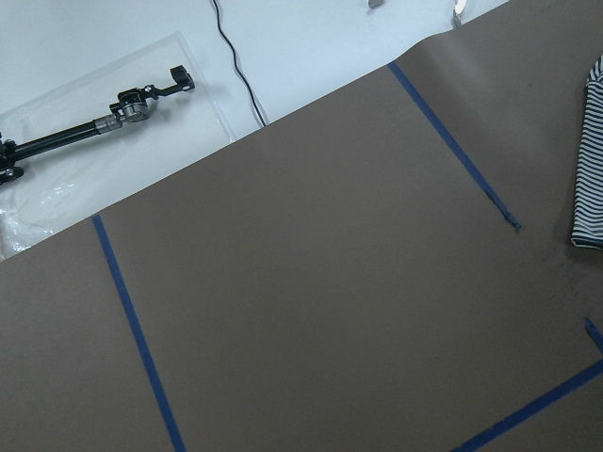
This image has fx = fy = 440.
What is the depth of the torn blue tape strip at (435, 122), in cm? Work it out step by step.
True size ≈ 25.1 cm
Edge pixels: (390, 63), (518, 229)
Apparent size = √((518 − 390)² + (229 − 63)²) = 210 px
Distance from the camera = focal length × true size ÷ apparent size = 440 × 25.1 ÷ 210 = 52.6 cm
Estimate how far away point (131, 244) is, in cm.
50.2
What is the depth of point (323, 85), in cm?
66.7
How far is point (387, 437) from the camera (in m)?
0.41
